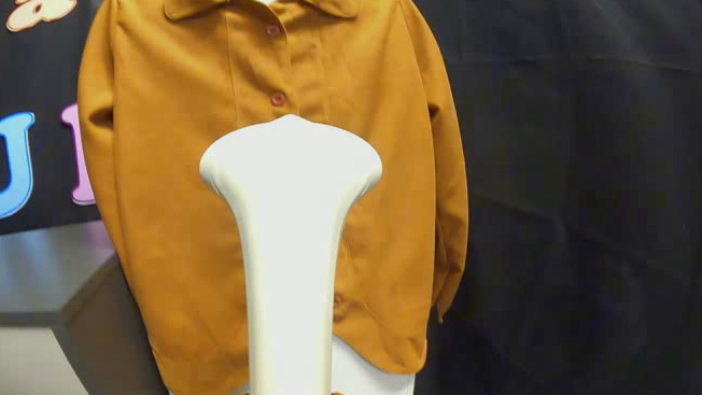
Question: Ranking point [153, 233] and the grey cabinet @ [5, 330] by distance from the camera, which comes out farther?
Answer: point [153, 233]

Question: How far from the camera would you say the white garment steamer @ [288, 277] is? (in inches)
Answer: 5.0 in

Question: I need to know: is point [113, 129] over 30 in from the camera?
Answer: no

